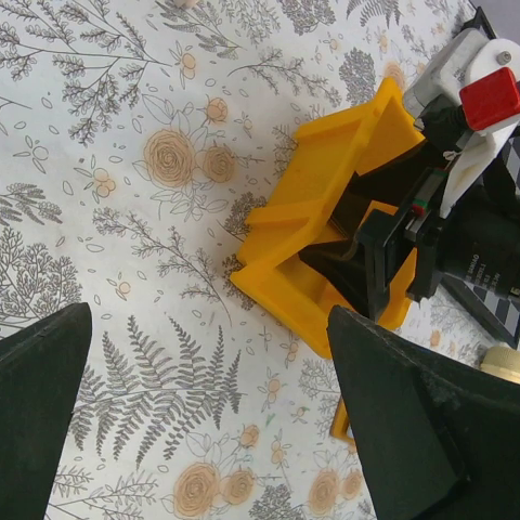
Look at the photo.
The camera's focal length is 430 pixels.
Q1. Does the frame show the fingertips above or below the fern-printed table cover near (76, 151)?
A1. Below

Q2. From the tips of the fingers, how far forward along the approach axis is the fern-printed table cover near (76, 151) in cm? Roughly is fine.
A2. 13 cm

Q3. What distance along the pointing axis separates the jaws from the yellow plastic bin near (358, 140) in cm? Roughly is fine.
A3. 16 cm

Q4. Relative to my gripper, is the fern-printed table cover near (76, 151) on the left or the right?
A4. Left

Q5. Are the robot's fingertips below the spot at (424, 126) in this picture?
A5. Yes

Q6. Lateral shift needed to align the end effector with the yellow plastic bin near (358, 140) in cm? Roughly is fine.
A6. 10 cm right

